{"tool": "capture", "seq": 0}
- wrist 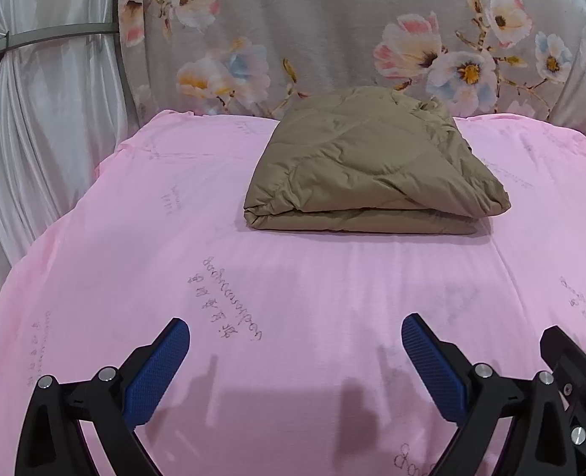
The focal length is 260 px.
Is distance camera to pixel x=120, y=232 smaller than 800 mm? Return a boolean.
true
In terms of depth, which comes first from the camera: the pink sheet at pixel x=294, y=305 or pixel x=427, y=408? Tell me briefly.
Pixel x=427, y=408 sits closer.
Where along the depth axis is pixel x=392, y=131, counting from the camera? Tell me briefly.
235 mm, roughly.
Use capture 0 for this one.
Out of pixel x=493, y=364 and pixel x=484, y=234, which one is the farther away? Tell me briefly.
Looks like pixel x=484, y=234.
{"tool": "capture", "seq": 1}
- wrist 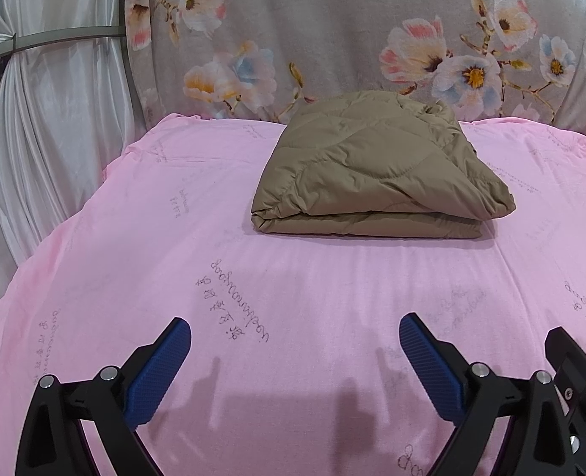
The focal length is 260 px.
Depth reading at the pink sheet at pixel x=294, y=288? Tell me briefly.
202 mm from the camera.
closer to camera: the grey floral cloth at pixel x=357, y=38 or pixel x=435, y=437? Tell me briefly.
Pretty sure it's pixel x=435, y=437.
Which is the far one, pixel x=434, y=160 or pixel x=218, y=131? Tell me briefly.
That would be pixel x=218, y=131.
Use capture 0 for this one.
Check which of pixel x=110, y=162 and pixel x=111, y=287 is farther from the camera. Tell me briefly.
I'd go with pixel x=110, y=162.
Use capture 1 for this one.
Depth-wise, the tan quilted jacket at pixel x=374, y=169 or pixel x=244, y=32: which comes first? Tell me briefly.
the tan quilted jacket at pixel x=374, y=169
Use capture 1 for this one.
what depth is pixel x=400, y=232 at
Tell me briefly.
Pixel x=400, y=232 sits about 224 mm away.
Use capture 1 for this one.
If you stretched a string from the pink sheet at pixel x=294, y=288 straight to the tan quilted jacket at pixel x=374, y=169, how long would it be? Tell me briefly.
Best guess: 122 mm.
